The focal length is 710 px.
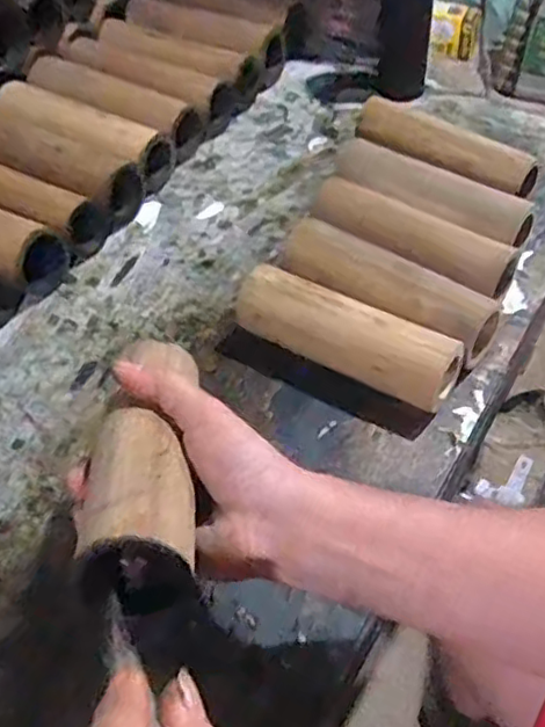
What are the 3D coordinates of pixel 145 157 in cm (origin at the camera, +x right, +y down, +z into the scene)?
(-11.0, -18.0, 72.1)

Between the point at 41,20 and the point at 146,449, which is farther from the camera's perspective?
the point at 41,20

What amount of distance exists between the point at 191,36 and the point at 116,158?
19.3 cm

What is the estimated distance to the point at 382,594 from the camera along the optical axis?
34.6cm

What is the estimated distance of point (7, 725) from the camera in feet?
1.321

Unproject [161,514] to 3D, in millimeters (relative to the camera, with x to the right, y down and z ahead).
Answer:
(-50, 72, 329)

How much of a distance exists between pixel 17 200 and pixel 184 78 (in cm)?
22.8

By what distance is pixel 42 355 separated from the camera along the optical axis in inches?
24.08

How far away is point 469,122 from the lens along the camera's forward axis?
80.7 centimetres

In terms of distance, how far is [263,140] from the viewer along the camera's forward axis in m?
0.790

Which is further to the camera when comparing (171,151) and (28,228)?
(171,151)

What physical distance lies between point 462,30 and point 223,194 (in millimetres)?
759

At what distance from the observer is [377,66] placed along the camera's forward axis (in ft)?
2.865

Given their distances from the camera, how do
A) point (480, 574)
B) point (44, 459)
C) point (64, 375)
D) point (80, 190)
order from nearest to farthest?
point (480, 574) < point (44, 459) < point (64, 375) < point (80, 190)

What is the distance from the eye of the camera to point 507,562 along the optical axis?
337 mm

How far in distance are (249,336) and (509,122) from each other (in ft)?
1.362

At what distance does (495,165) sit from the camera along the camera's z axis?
0.677 meters

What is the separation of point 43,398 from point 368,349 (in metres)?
0.253

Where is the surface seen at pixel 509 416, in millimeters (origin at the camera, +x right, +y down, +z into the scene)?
(394, 92, 1137)

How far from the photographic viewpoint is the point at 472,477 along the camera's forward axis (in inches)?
43.50

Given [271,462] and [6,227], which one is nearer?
[271,462]

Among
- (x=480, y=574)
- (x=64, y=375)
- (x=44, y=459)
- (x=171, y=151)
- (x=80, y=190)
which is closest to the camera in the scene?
(x=480, y=574)

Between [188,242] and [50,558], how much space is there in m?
0.328
